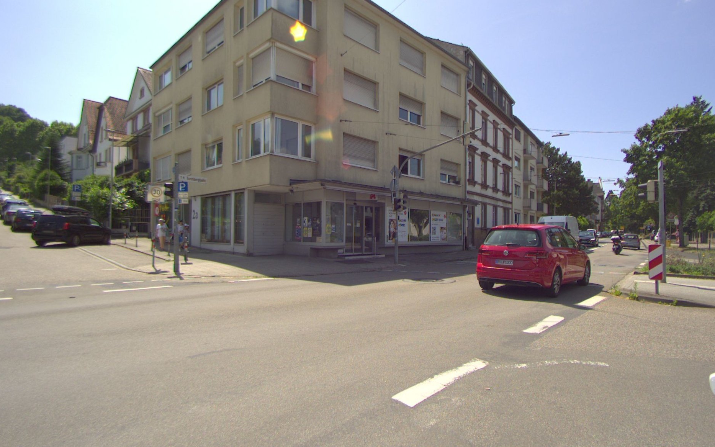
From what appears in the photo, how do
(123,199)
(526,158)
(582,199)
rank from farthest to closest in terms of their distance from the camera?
(582,199) → (526,158) → (123,199)

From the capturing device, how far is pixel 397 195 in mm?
17274

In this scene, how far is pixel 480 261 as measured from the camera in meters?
8.17

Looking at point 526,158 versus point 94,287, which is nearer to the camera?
point 94,287

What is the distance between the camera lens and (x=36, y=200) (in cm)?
5286

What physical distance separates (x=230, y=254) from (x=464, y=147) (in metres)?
17.4

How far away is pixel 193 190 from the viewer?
21.2 m

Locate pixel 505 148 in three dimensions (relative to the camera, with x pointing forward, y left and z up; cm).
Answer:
(3605, -1420, 690)

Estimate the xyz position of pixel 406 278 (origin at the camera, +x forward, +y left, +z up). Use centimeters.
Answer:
(1068, -140, -150)

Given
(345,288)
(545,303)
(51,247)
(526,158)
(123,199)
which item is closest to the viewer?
(545,303)

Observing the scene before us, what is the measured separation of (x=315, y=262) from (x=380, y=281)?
5.63m

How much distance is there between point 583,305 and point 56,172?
6716cm

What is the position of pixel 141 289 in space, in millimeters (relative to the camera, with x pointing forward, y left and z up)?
(8510, 4822, -1422)

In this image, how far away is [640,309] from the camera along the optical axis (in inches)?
268

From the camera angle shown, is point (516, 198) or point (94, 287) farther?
point (516, 198)

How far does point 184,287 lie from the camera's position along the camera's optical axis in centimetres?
892

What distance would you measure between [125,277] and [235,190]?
25.8 ft

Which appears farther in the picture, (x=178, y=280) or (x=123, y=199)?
(x=123, y=199)

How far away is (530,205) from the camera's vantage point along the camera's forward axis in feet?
133

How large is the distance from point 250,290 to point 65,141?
76.0 metres

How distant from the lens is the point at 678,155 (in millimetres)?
36120

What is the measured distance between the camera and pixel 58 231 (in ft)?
62.6

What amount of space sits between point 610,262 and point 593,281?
718 centimetres
